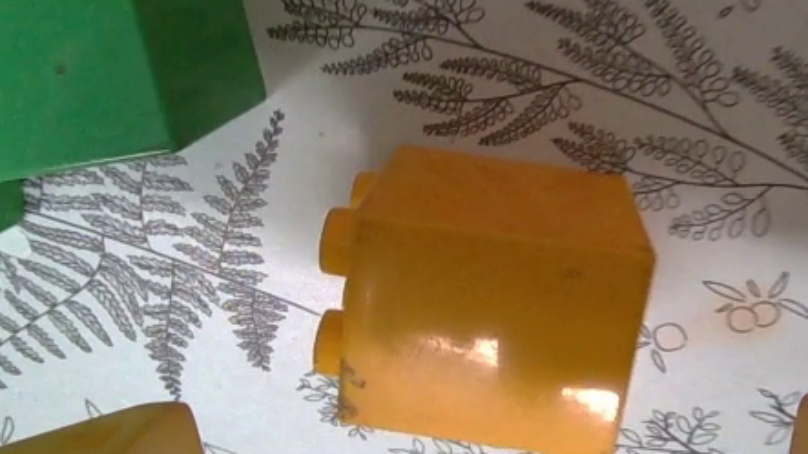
Which half of the photo, left or right, would you crop off to get rid of the green lego at (64, 0)?
left
Keeping the green lego at (64, 0) visible while masking the loose orange lego at (491, 299), from which side of the image should a card slide in: left or right?
right
Using the usual image convention with the origin at the top-left corner, which has a smaller row index: the loose orange lego at (491, 299) or the green lego at (64, 0)?
the green lego
